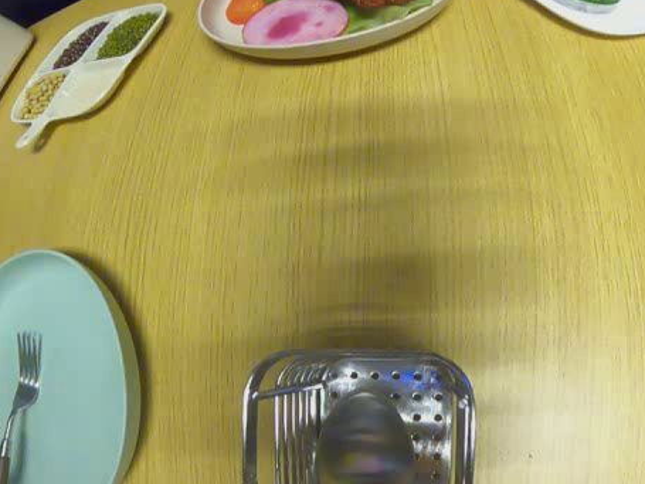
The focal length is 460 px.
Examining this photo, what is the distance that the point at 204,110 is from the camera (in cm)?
32.2

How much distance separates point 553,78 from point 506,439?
0.847 feet

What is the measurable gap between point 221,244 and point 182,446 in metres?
0.14

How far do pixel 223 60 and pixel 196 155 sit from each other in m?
0.10

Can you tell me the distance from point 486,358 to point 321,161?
162mm

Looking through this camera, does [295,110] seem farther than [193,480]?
Yes

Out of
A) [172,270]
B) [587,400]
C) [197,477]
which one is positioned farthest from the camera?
[172,270]

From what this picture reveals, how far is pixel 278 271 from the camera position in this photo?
10.36 inches

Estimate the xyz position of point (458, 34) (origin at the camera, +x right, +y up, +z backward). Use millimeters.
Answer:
(88, 177, -295)

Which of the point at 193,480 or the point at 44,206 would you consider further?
the point at 44,206

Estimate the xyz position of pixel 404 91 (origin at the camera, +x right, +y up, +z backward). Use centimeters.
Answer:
(4.9, 11.4, -28.6)

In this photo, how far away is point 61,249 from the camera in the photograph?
0.32 metres

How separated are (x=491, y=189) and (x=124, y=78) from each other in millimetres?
323

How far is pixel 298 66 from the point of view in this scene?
0.32 meters

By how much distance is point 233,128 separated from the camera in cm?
30.8

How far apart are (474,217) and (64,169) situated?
1.041 feet

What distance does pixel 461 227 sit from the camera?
9.67 inches

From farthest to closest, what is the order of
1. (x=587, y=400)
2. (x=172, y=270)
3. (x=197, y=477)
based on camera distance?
(x=172, y=270) → (x=197, y=477) → (x=587, y=400)

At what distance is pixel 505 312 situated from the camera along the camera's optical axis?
0.735 ft

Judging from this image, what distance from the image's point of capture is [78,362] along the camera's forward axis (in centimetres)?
27.5

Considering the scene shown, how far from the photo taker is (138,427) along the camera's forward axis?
0.812ft

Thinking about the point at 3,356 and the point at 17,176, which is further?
the point at 17,176

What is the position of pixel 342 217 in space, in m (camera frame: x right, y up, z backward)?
(0.011, 0.016, -0.264)
